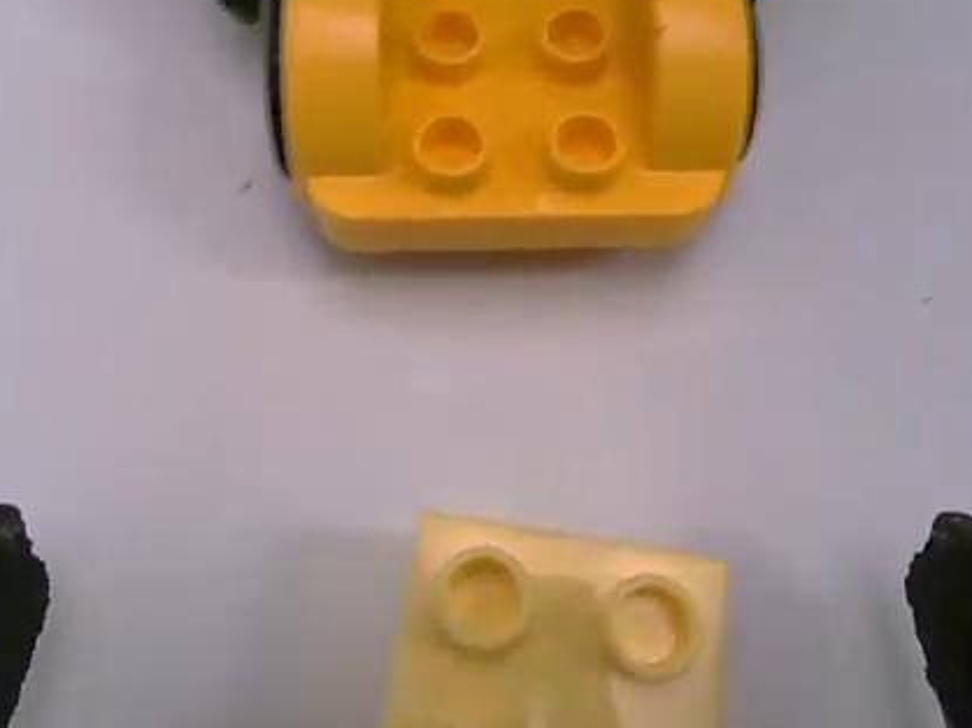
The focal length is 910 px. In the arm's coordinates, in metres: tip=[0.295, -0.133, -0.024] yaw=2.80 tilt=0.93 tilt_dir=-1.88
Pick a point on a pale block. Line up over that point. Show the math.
Pale block: at (554, 657)
Spot straight below the gripper: (473, 564)
Error right in the image ≈ 0.008 m
Error up in the image ≈ -0.009 m
Image right, in the arm's axes = (cos(yaw), sin(yaw)) = (cos(2.80), sin(2.80)) = (-0.942, 0.335)
Image up, in the arm's axes = (-sin(yaw), cos(yaw)) = (-0.335, -0.942)
Move = error right × image right + error up × image up = 0.008 × (-0.942, 0.335) + (-0.009) × (-0.335, -0.942) = (-0.005, 0.011) m
Target = tip + move = (0.295, -0.133) + (-0.005, 0.011) = (0.290, -0.122) m
Distance to move = √((-0.005)² + 0.011²) = 0.012 m
Already lined up (within 0.02 m)? 0.012 < 0.02, so yes
